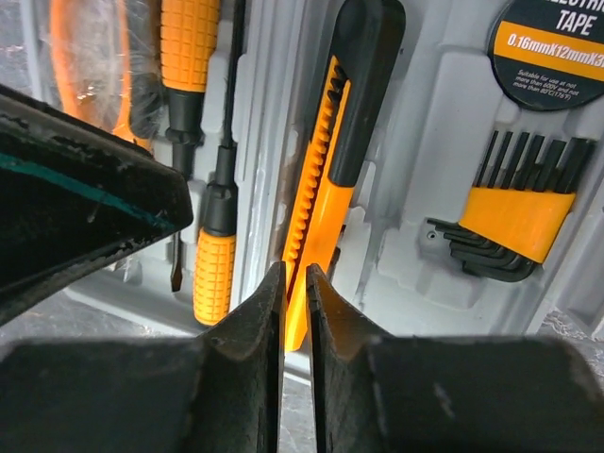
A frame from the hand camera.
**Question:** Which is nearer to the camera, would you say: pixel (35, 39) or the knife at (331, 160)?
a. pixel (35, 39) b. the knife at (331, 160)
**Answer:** b

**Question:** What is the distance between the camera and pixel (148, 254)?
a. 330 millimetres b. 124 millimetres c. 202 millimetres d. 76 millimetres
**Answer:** c

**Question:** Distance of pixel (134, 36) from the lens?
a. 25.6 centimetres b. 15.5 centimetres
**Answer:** b

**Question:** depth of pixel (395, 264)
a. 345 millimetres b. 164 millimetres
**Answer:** b

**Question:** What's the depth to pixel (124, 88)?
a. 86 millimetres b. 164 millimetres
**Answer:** b

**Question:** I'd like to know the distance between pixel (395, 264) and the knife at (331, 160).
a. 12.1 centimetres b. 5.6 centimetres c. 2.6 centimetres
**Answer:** b

